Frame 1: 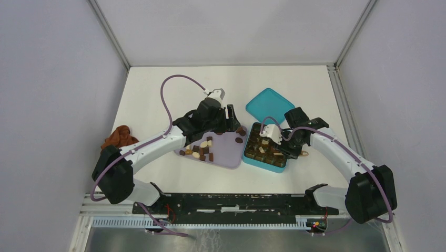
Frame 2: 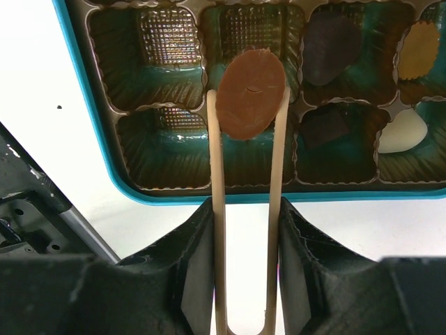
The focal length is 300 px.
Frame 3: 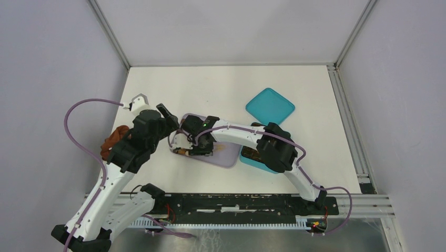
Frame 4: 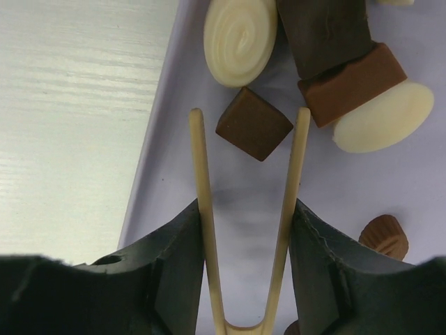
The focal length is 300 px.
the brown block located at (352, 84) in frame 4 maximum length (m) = 0.034
